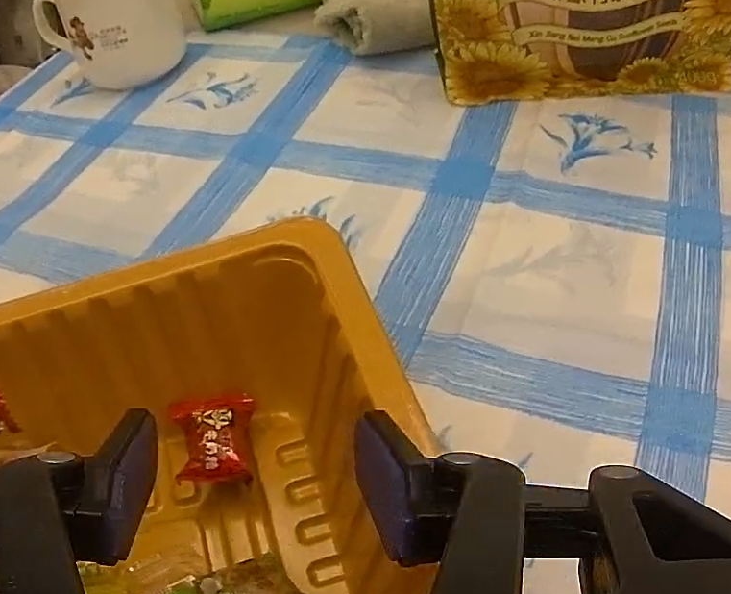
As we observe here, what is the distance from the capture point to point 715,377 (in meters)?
0.258

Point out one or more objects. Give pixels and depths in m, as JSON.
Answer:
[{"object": "dropped red sweet", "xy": [213, 437], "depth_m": 0.240}, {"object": "orange tray", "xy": [257, 280], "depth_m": 0.240}]

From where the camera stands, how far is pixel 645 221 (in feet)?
1.056

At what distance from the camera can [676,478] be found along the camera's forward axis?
23.2 centimetres

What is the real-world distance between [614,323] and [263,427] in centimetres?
14.6

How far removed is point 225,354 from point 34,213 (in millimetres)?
197

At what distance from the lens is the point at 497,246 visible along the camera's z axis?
0.320 m

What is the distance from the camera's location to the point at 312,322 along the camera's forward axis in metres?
0.233

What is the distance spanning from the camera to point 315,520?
234 mm

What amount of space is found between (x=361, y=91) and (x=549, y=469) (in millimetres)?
268

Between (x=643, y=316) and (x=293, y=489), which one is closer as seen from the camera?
(x=293, y=489)

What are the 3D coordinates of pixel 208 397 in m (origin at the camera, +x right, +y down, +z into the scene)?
(-0.056, 0.037, 0.256)

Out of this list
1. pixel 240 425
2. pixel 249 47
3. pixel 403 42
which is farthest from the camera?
pixel 249 47

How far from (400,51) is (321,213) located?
0.161m

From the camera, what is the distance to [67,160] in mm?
411

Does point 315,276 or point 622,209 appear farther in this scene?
point 622,209

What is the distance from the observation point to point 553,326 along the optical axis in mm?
285

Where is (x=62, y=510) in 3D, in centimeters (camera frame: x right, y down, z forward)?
(-3.9, 2.9, 8.7)
